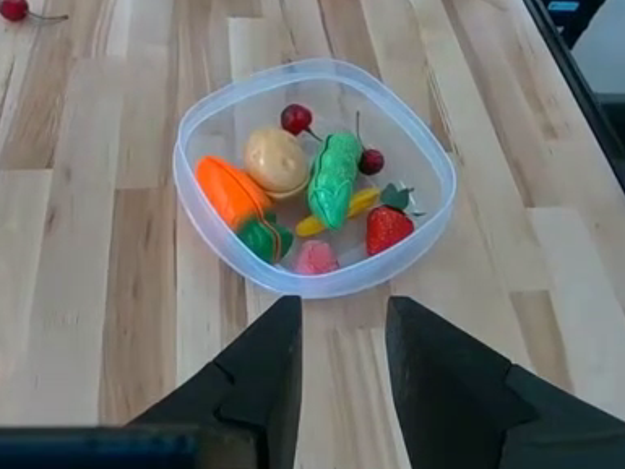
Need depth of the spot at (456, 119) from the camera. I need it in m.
0.464 m
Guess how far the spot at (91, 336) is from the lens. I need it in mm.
316 mm
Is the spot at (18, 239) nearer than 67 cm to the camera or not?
Yep
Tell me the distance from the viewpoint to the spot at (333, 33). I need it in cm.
50.6 cm
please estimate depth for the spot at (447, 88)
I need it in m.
0.484 m
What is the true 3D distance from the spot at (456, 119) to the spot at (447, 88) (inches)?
1.5 in
